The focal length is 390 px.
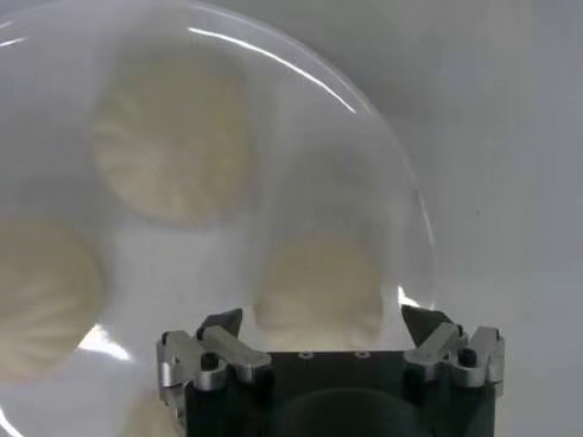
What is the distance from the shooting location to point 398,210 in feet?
0.784

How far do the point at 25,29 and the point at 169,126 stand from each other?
76 millimetres

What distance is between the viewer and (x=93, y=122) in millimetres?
211

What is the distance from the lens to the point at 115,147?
215 millimetres

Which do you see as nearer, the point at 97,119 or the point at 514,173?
the point at 97,119

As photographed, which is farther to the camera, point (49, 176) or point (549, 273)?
point (549, 273)

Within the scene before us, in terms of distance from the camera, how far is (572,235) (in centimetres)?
28.5

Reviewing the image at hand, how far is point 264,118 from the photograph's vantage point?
0.225 metres

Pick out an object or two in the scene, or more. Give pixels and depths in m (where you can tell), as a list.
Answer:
- steamed baozi (318,285)
- plate (400,202): 0.238 m

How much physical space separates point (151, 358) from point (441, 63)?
10.24 inches

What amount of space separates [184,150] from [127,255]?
67 mm

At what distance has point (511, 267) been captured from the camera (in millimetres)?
276

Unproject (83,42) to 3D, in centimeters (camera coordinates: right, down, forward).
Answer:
(-10.3, -8.7, 19.9)

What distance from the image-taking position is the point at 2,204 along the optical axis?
0.206 m

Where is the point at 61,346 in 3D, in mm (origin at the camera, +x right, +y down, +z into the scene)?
(-117, 65, 201)

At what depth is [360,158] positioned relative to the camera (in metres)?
0.234

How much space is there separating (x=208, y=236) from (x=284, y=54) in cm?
11.1

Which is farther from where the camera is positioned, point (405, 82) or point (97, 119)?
point (405, 82)
